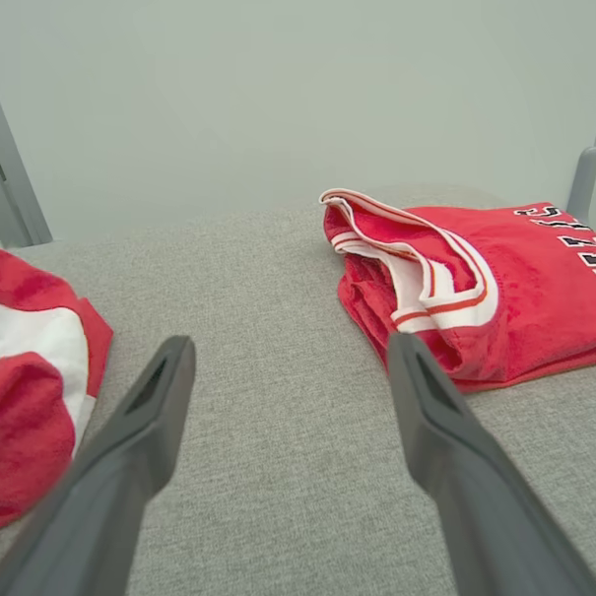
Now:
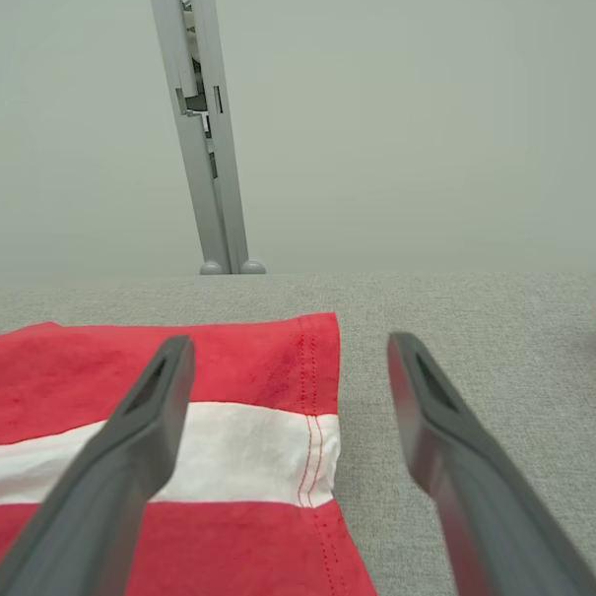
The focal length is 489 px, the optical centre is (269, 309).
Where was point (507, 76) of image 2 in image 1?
[263, 32]
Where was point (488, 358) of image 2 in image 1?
[233, 275]
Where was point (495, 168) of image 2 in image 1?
[271, 120]
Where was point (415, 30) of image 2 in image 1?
out of view
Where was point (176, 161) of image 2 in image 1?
out of view
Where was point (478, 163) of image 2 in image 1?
[255, 116]
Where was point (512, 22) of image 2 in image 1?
out of view
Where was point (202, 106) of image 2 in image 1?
out of view
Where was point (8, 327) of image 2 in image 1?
out of view
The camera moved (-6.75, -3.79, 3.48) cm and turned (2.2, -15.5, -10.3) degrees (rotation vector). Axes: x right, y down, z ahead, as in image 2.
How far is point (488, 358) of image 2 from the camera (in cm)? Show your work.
Same point in image 1: (233, 275)
Lens distortion: small
Corrected for the turn = (233, 275) rotated by (-2.2, 15.5, 10.3) degrees = (371, 299)
Parallax in x = 371 - 488 = -117 px
Pixels from centre = 371 - 269 = 102 px
Depth = (focal length * move right - pixels from centre * move ahead) / parallax = (489 * (-6.75) - 102 * 3.48) / (-117) = (-3300.75 - 354.96) / (-117) = -3655.71 / (-117) = 31.2 cm
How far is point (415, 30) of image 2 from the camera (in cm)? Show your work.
Same point in image 1: out of view, so can't triangulate
Depth: about 60.2 cm
